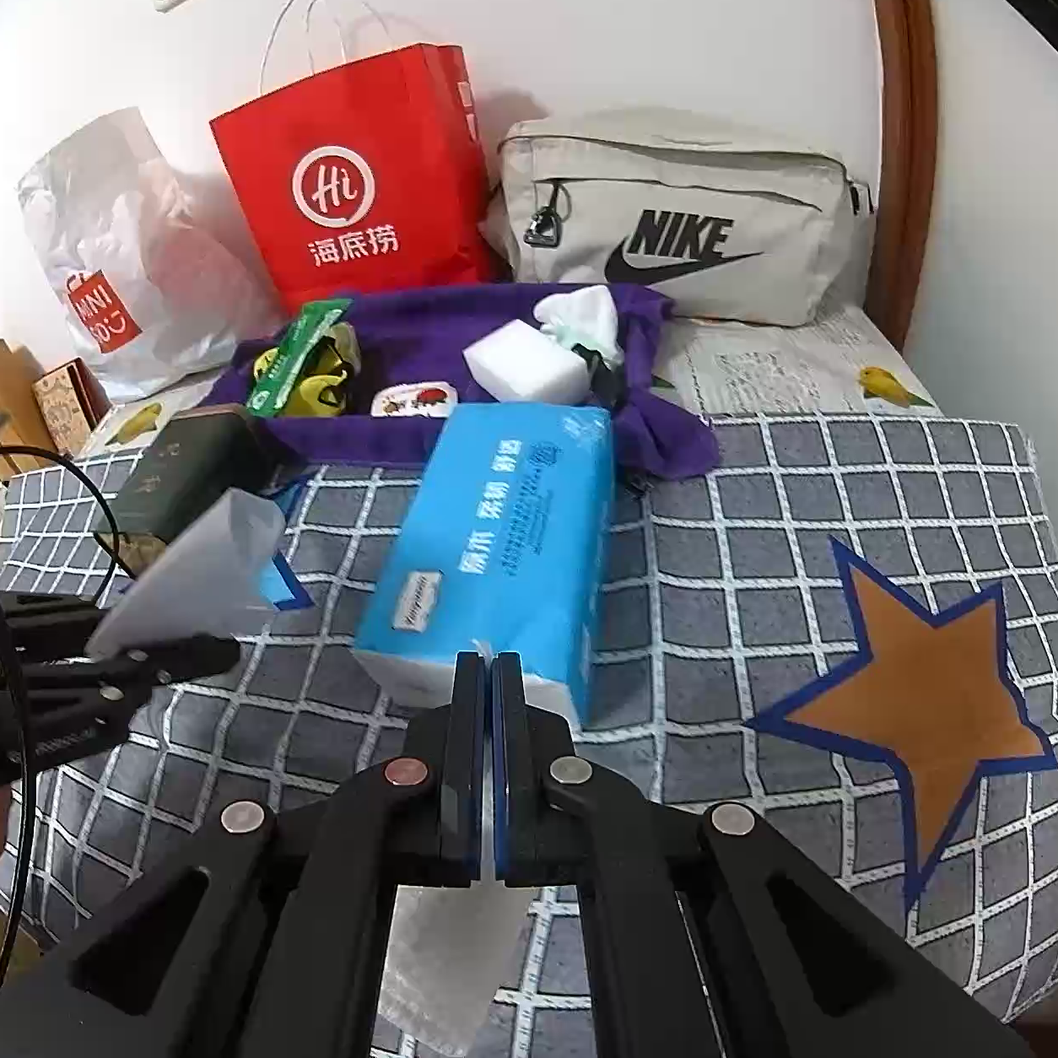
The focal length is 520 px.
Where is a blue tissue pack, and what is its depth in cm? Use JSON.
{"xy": [497, 553], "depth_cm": 21.0}
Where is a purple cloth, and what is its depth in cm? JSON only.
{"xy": [412, 336], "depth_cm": 46.4}
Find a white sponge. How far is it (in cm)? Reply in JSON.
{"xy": [515, 363], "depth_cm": 33.0}
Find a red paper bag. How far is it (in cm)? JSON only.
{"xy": [356, 169], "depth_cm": 37.2}
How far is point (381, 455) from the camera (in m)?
0.339
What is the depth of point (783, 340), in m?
0.388
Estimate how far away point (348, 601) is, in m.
0.278
